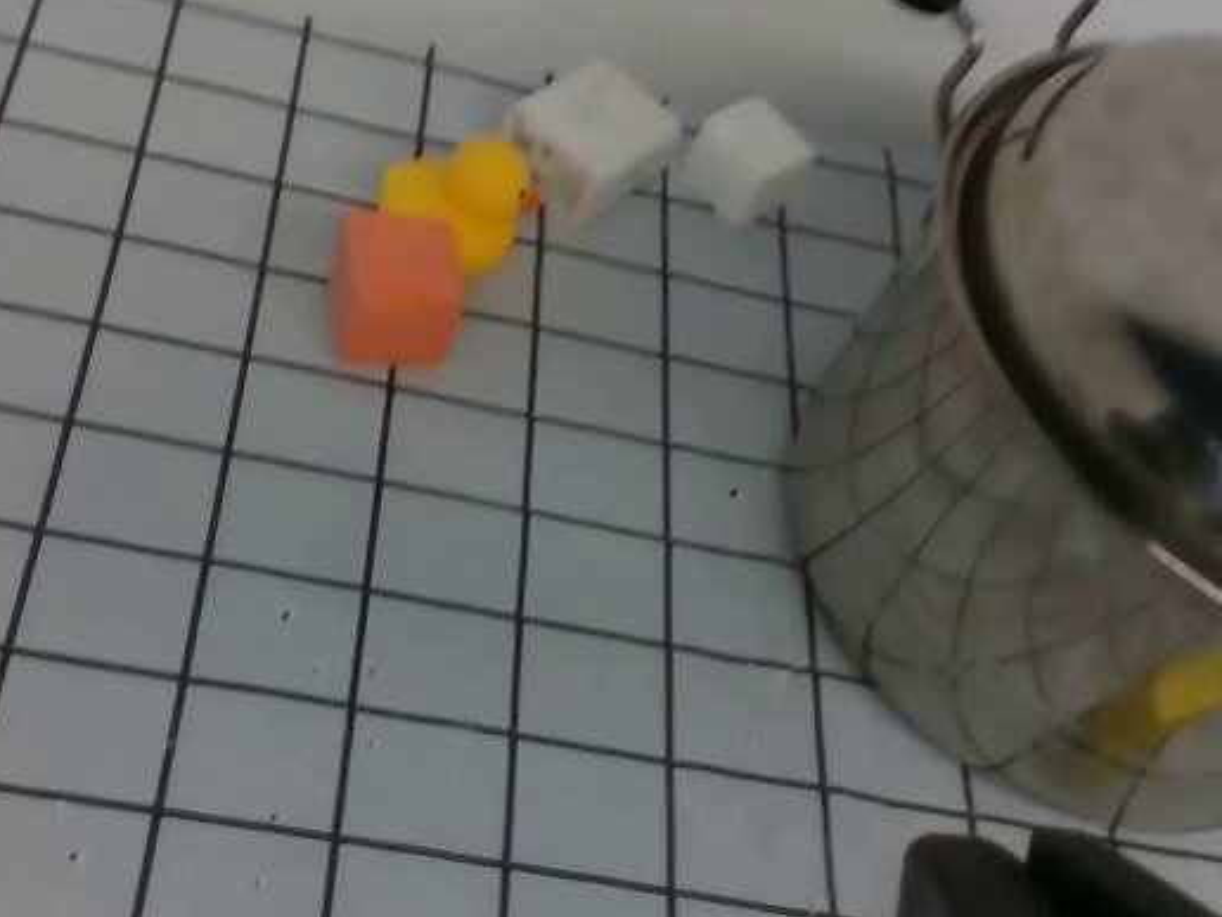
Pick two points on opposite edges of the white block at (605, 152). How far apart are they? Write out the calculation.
True size ≈ 4.9 cm
Edge pixels: (562, 79), (629, 193)
Size in pixels = sqrt((629 - 562)^2 + (193 - 79)^2) = 132 px
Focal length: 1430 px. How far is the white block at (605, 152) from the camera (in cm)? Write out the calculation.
Depth = focal length * true size / size in pixels = 1430 * 4.9 / 132 = 53.1 cm
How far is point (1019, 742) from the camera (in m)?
0.427
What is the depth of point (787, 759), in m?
0.436
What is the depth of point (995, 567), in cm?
39.1
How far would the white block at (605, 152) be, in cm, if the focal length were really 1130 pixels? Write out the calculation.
Depth = focal length * true size / size in pixels = 1130 * 4.9 / 132 = 41.9 cm
